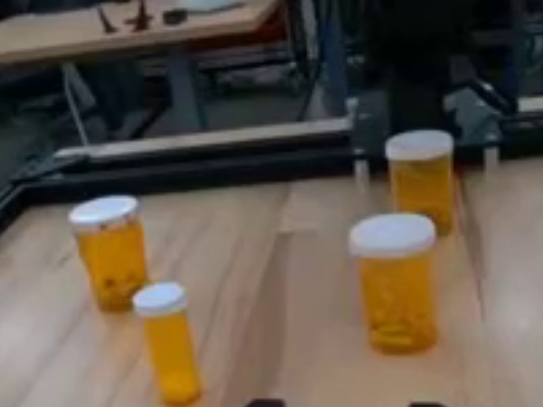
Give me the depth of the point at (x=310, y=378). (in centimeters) Roughly 46.3 cm.
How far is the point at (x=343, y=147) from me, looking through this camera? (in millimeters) Estimated at 800 mm.
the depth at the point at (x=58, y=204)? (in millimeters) Looks like 801 mm.
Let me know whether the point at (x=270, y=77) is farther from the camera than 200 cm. Yes
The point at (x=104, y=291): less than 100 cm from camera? Yes
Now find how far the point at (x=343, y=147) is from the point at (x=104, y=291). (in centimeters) Close to 30.5 cm.
